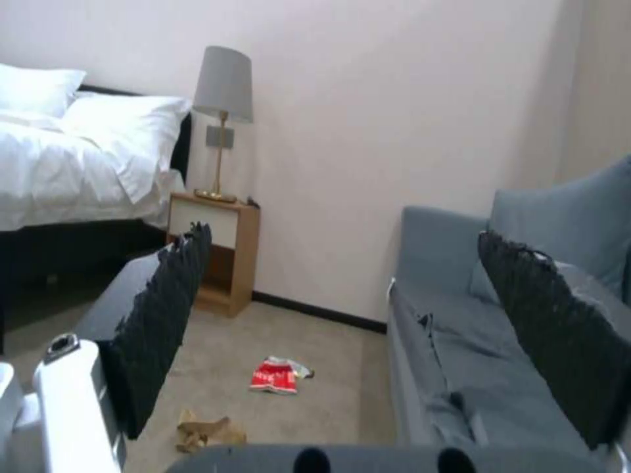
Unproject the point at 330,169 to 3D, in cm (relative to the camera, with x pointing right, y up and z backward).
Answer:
(8.3, 30.5, -190.1)

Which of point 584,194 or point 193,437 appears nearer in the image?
point 193,437

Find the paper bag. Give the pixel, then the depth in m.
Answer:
(204, 430), 0.836 m

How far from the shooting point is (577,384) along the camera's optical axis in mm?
81

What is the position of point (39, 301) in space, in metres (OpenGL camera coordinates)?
(-1.266, -0.218, -1.454)

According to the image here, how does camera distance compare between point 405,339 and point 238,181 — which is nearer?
point 405,339

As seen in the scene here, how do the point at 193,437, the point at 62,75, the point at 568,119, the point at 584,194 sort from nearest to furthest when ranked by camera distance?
the point at 193,437, the point at 584,194, the point at 568,119, the point at 62,75

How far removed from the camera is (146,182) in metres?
1.426

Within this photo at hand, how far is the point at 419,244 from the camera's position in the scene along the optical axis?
1.692m

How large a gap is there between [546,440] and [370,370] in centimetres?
100.4

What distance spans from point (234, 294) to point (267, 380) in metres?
0.604

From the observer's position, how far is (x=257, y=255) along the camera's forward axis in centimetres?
198.1

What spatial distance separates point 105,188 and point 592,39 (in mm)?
2269

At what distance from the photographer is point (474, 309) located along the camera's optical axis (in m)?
1.217

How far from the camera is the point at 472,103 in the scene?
1743mm

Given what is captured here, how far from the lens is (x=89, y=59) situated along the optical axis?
6.787 ft

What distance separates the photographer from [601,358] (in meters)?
0.075

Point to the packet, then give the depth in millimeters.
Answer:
(273, 377), 1187 millimeters

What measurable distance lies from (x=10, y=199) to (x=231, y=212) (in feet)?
2.757
